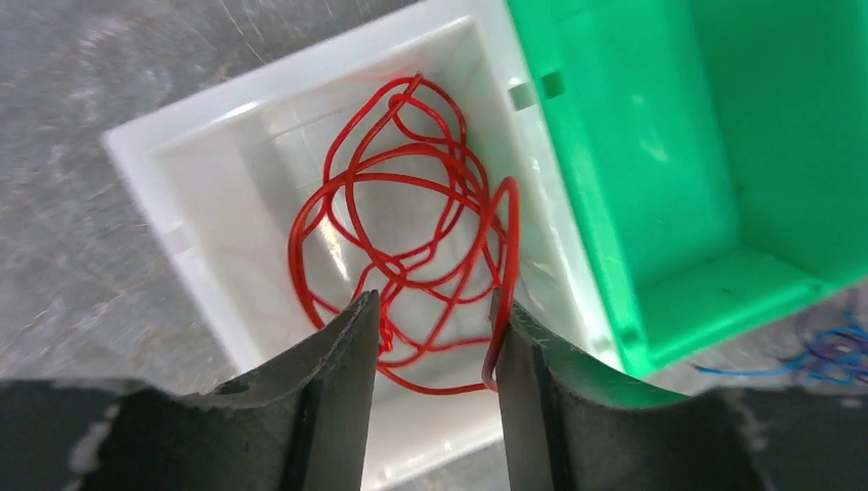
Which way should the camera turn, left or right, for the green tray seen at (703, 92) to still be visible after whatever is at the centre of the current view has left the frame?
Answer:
right
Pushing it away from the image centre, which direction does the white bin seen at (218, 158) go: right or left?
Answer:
left
